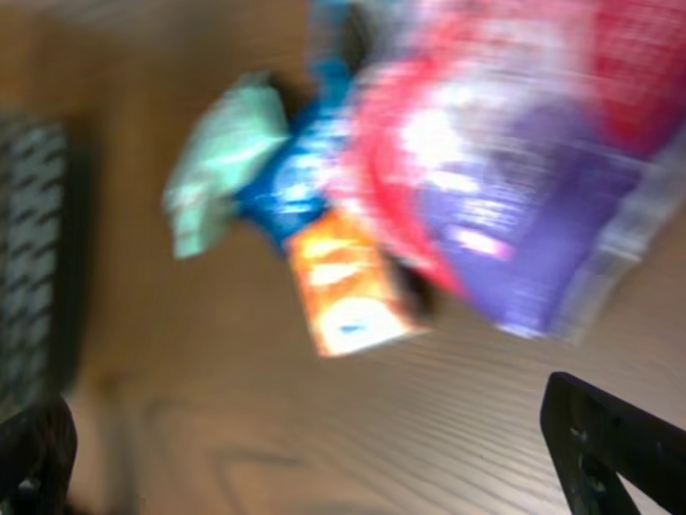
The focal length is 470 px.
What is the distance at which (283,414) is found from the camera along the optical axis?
1.007 feet

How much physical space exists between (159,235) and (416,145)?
30.9 cm

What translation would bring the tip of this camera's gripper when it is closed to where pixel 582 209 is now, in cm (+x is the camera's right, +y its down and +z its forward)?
(8.4, -4.9, 5.7)

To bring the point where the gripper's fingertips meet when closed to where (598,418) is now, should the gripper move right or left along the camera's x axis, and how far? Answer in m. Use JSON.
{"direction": "right", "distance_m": 0.053}

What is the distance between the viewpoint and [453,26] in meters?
0.174

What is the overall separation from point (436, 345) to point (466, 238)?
0.087 m

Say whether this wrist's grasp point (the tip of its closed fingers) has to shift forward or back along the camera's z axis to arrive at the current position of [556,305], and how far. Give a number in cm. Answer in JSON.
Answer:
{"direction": "forward", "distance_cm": 6.7}

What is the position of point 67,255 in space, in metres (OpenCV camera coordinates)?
(-0.314, -0.002, 0.498)

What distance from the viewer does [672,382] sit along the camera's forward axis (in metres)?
0.182

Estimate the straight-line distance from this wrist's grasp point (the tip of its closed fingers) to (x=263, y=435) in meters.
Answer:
0.245

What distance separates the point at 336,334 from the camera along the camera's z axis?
0.242 m

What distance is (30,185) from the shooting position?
0.454 m

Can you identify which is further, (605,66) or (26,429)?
(605,66)

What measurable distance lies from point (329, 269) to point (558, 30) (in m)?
0.144

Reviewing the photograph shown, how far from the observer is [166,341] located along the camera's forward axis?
0.403 metres

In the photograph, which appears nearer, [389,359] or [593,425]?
[593,425]

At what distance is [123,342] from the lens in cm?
45.5

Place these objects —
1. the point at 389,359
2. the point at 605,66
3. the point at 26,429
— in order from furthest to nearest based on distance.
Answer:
the point at 389,359, the point at 605,66, the point at 26,429

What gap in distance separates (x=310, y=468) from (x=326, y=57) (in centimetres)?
24.2

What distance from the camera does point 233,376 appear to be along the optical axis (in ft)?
1.118

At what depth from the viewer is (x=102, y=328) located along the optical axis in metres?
0.487

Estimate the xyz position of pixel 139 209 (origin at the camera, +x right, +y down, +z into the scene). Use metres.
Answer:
(-0.202, -0.048, 0.442)

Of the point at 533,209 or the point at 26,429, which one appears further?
the point at 533,209

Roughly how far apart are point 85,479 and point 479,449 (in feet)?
1.601

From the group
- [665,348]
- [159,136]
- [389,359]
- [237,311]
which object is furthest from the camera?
[159,136]

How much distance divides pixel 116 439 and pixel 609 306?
46.1 cm

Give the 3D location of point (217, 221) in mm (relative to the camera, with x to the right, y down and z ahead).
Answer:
(-87, -25, 313)
